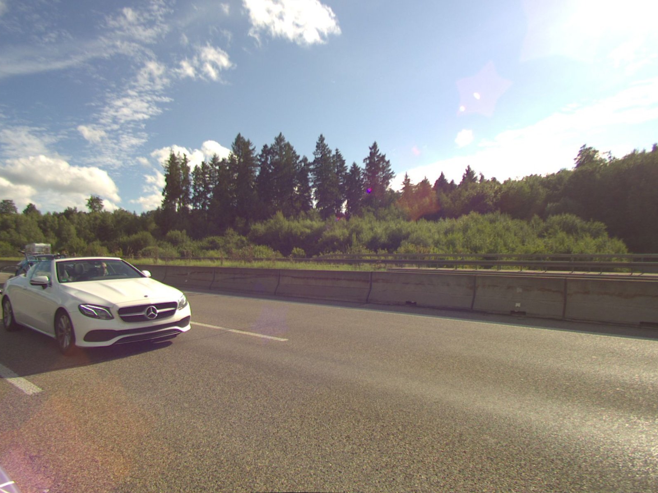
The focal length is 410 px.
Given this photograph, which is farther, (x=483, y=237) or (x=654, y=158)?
(x=654, y=158)

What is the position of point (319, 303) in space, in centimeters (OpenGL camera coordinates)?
(-29, -159, -1181)

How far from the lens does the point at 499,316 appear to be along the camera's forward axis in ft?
30.1

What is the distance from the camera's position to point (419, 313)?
392 inches

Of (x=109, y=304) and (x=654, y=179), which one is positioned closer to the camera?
(x=109, y=304)

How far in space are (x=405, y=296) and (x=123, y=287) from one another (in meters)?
6.65

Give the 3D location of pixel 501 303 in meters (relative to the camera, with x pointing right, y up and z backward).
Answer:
(3.74, -1.22, -9.28)

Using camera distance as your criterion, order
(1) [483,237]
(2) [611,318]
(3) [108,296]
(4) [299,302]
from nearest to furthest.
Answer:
(3) [108,296] < (2) [611,318] < (4) [299,302] < (1) [483,237]

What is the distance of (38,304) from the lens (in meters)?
6.40

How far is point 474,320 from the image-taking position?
9.04 m

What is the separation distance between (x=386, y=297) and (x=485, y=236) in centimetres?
6499

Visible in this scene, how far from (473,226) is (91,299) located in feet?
238

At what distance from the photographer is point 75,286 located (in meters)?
6.84

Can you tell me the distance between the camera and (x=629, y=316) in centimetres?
800

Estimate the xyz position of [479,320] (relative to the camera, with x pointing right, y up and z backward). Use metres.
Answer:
(3.16, -1.52, -8.95)

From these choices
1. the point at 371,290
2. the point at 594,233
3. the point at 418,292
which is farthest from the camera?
the point at 594,233

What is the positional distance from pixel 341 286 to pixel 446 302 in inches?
122

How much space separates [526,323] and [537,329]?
806 mm

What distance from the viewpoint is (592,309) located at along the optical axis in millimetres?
8379

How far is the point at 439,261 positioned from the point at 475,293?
24.6 m

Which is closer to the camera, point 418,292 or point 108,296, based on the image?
point 108,296

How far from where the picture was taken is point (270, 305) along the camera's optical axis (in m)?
11.5

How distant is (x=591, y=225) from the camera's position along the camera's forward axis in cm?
6852
